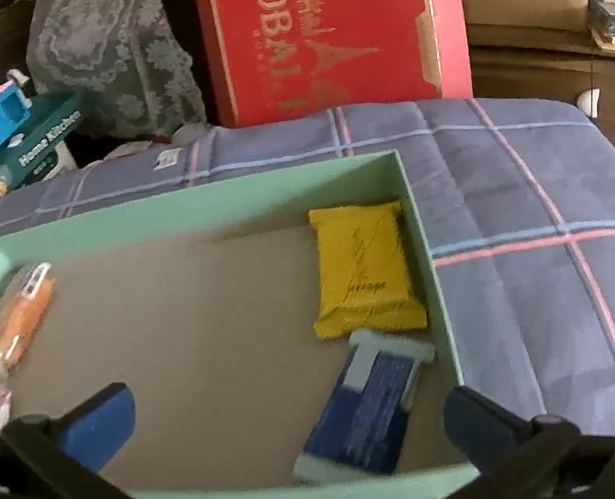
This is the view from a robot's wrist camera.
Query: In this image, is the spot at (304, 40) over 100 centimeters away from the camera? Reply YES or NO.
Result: NO
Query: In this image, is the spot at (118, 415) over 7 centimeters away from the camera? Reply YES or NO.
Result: YES
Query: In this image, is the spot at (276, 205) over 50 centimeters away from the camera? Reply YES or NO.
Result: NO
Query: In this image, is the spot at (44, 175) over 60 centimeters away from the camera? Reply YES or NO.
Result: YES
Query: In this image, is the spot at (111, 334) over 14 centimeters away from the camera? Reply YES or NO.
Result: YES
